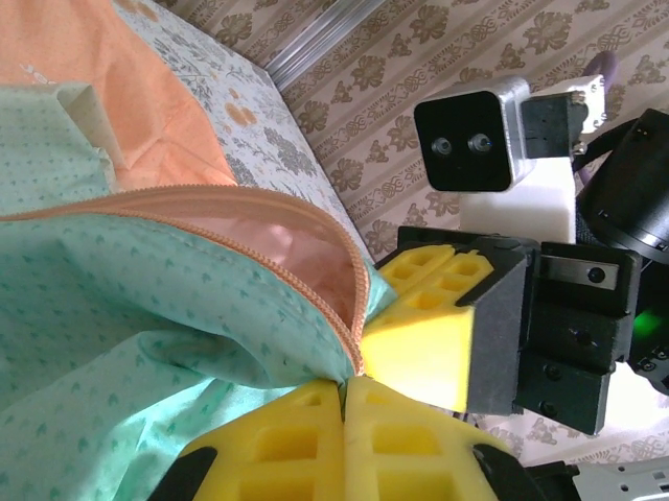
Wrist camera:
Is the point at <511, 217> in excess of 15 in from the lens?

Nope.

How far away from the viewer does the point at <327, 416> sit? Give it in inches. A rough figure will do.

3 in.

For the point at <355, 399> and the point at <632, 224>, which is farther from the camera?

The point at <632, 224>.

In this image, which is closer: the point at <144, 163> or the point at <159, 252>?

The point at <159, 252>.

distance camera the point at <560, 419>
Give it in inches. A rough figure will do.

6 in.

